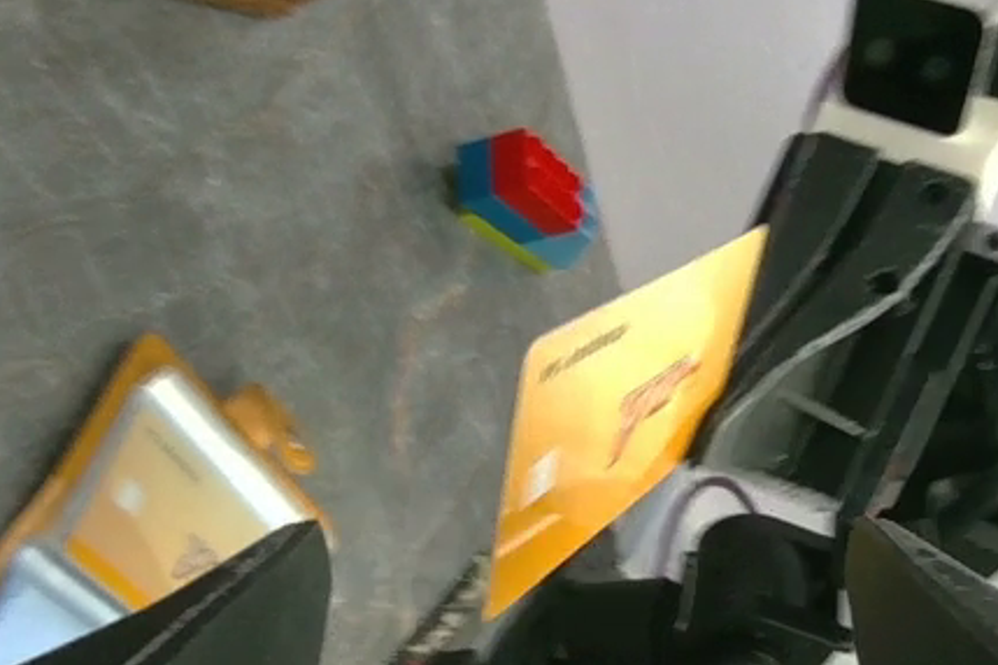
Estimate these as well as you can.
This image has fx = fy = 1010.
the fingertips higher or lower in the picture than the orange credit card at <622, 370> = Lower.
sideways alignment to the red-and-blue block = 3.4cm to the left.
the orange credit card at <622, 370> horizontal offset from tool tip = 0.6cm to the right.
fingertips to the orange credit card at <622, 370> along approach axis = 3.6cm.
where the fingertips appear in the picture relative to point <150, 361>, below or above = Below.
